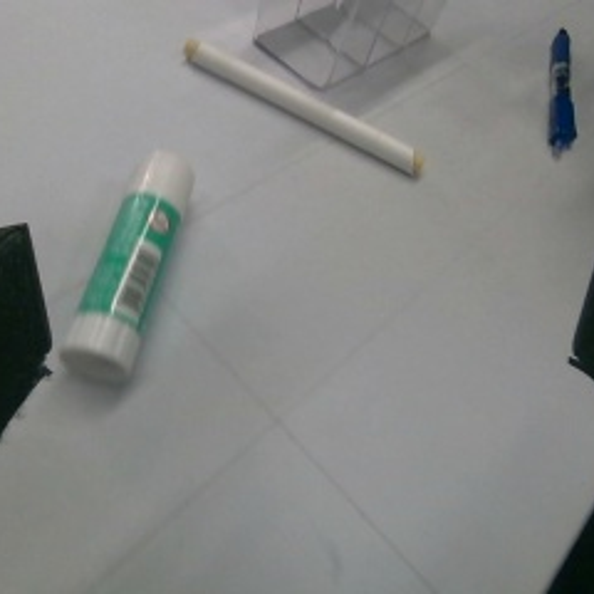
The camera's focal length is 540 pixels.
**Question:** Assuming identical actual sizes, which would cover more pixels: the glue stick seen at (102, 347) or the white stick seen at (214, 60)? Return JSON.
**Answer:** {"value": "the glue stick"}

**Question:** Moving straight at a fixed speed, which of the white stick seen at (214, 60) or the glue stick seen at (102, 347) would take the camera fewer seconds to touch? Return JSON.
**Answer:** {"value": "the glue stick"}

**Question:** Sweeping across the picture rightward, which of the white stick seen at (214, 60) or the glue stick seen at (102, 347) gets touched first? Return JSON.
**Answer:** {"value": "the glue stick"}

**Question:** Which way would a fan aimed from the white stick seen at (214, 60) at the glue stick seen at (102, 347) push the air, left or right as seen by the camera? Return JSON.
**Answer:** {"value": "left"}

